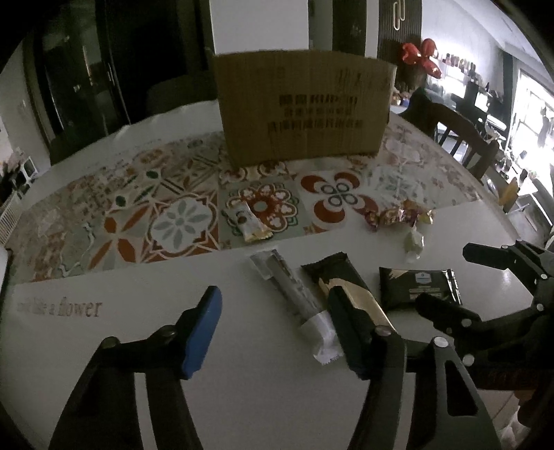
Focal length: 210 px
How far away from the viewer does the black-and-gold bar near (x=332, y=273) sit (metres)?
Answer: 0.160 metres.
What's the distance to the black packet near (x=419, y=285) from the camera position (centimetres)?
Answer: 14.5 centimetres.
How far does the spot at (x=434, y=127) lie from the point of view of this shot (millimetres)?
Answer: 480 millimetres.
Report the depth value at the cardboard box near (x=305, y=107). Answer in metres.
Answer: 0.217 metres.
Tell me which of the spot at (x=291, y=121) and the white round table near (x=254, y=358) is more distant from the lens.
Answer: The spot at (x=291, y=121).
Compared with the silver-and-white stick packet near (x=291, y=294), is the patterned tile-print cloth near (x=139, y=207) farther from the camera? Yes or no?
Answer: Yes.
